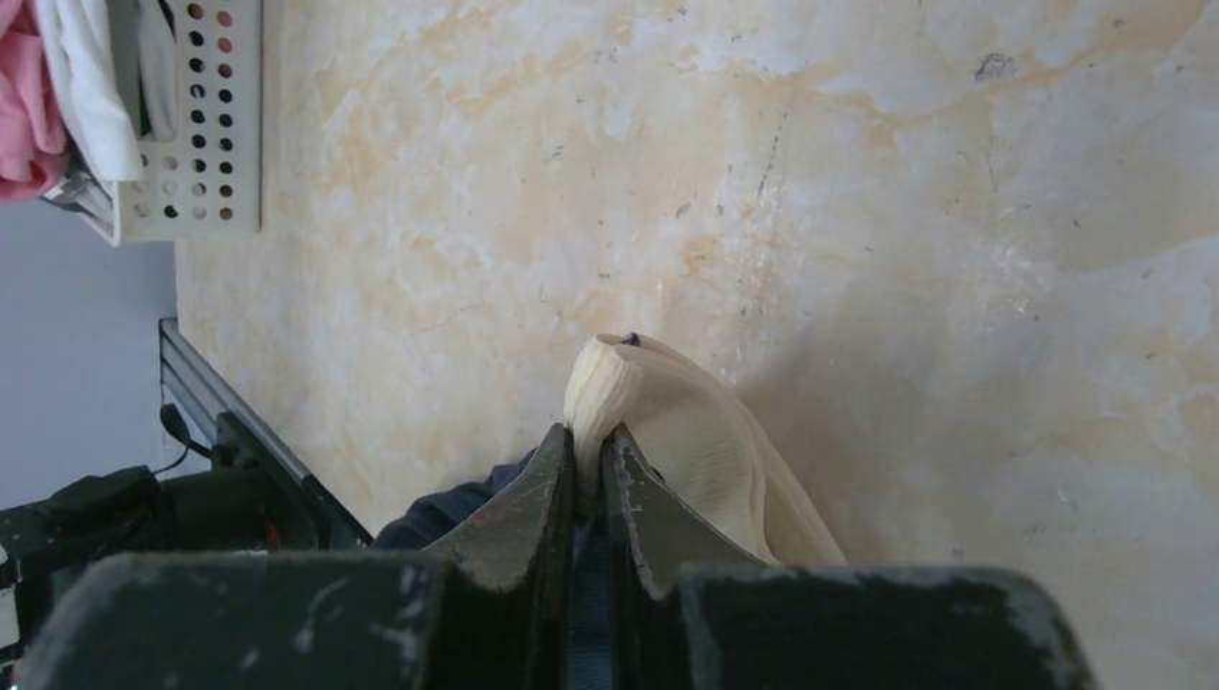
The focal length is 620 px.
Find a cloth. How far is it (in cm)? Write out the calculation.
Location: (82, 36)
Endpoints: (56, 97), (113, 84)
Span in pixels = sqrt((113 - 56)^2 + (97 - 84)^2) = 58 px
True span ≈ 3.2 cm
Distance = focal length * true span / span in pixels = 620 * 3.2 / 58 = 34.2 cm
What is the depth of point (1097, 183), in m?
0.123
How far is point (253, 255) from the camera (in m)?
0.446
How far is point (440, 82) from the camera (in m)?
0.270
